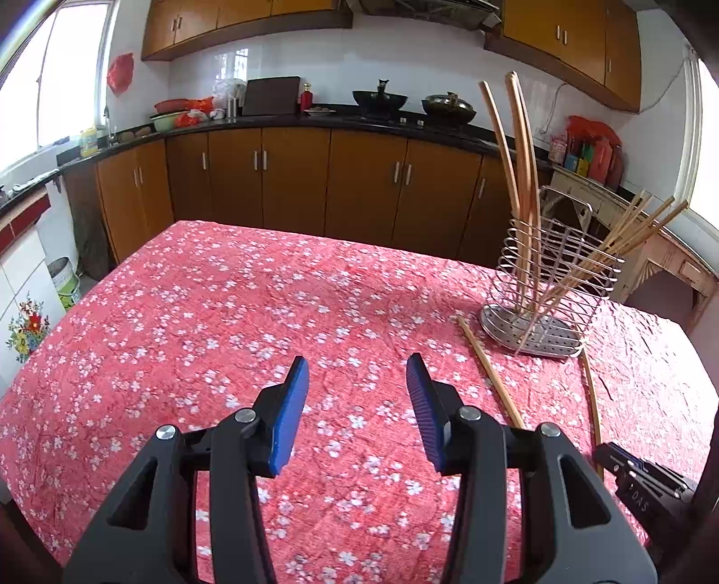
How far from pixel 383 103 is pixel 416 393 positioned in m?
1.518

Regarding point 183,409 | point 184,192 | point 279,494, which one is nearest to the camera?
point 279,494

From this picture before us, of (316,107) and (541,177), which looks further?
(316,107)

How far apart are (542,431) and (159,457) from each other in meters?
0.109

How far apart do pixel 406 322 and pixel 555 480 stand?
0.761ft

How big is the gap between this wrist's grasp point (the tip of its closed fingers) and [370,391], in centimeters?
8.6

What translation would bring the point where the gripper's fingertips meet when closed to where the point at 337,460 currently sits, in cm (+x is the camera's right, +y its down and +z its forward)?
(-1.4, 7.5, 2.6)

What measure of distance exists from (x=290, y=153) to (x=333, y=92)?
67.8 cm

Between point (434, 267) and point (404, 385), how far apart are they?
0.660ft

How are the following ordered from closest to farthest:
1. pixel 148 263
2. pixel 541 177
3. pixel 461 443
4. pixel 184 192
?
pixel 461 443 < pixel 148 263 < pixel 541 177 < pixel 184 192

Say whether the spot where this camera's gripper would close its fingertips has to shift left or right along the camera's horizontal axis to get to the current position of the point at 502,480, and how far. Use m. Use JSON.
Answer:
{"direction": "right", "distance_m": 0.034}

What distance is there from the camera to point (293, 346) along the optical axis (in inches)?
9.19

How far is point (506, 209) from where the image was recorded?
1259mm

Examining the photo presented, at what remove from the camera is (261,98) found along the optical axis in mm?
1495

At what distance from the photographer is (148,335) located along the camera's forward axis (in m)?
0.211

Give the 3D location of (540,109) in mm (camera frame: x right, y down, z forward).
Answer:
(1254, -1257, 1285)

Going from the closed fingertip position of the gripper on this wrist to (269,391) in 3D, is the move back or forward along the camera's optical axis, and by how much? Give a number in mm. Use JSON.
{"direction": "back", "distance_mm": 40}

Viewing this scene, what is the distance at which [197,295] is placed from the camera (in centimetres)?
26.9

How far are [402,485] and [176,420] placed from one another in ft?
0.542

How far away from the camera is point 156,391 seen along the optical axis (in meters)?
0.169

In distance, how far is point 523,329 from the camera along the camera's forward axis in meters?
0.276

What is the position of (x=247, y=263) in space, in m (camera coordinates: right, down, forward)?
(-0.139, -0.035, 0.328)

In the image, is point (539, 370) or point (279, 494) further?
point (539, 370)

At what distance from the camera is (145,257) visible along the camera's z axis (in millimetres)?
308

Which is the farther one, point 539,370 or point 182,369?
point 539,370

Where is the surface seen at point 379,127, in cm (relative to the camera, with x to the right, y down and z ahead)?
(9.6, -77.4, 114.6)

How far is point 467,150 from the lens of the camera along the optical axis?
1.134 m
